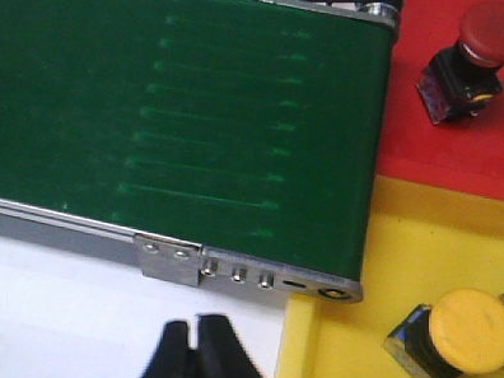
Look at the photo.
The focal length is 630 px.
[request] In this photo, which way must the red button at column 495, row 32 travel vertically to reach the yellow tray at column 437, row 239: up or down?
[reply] Down
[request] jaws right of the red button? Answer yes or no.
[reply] No
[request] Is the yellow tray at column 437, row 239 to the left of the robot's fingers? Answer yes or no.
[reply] No
